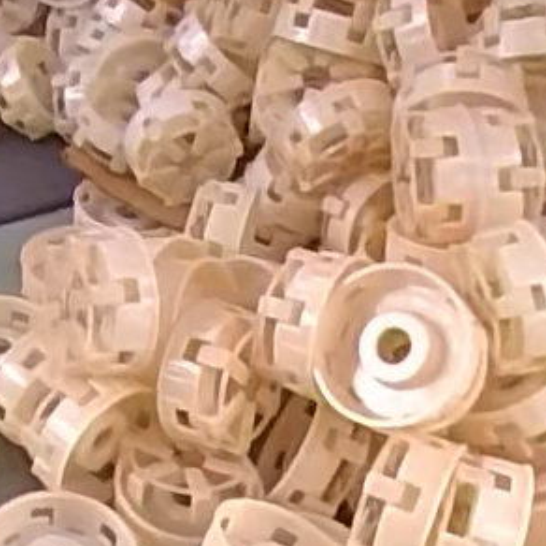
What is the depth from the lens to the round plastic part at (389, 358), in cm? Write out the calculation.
Edges: (312, 347), (488, 347)
Real size across the line of sight ≈ 7.4 cm
Apparent size = 488 - 312 = 176 px
Focal length ≈ 1130 px
Distance from the camera = focal length × real size / apparent size = 1130 × 7.4 / 176 = 47.5 cm
